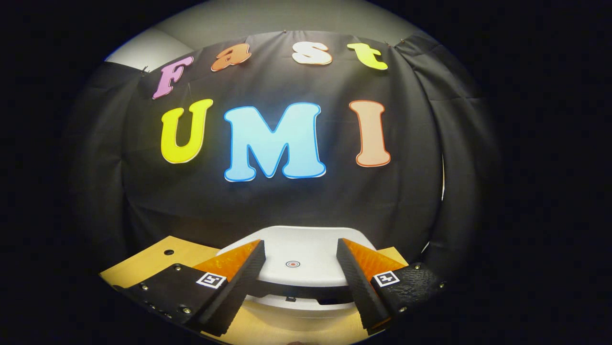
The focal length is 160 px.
**what depth is the surface at <269, 153> at
Use inches. A rough figure will do. Use a full sentence.**
The surface at <269, 153> appears at a camera distance of 19 inches.

**What distance is there between the surface at <253, 217> and the surface at <422, 234>? Use inches. A rough figure will do. Use a full sentence.**
The direct distance between the surface at <253, 217> and the surface at <422, 234> works out to 31 inches.

**Measure how far the surface at <269, 153> and the surface at <205, 270> are from each other. Use inches. A rough figure will do. Use a full sentence.**
The segment joining the surface at <269, 153> and the surface at <205, 270> has a length of 18 inches.

**how far away is the surface at <319, 178> from the camera in this shot
Use inches. A rough figure will do. Use a full sentence.**
The surface at <319, 178> appears at a camera distance of 20 inches.

**Estimate the distance between the camera and the surface at <368, 121>. Use inches. A rough figure will do. Use a full sentence.**
By my estimate, the surface at <368, 121> is 20 inches from the camera.

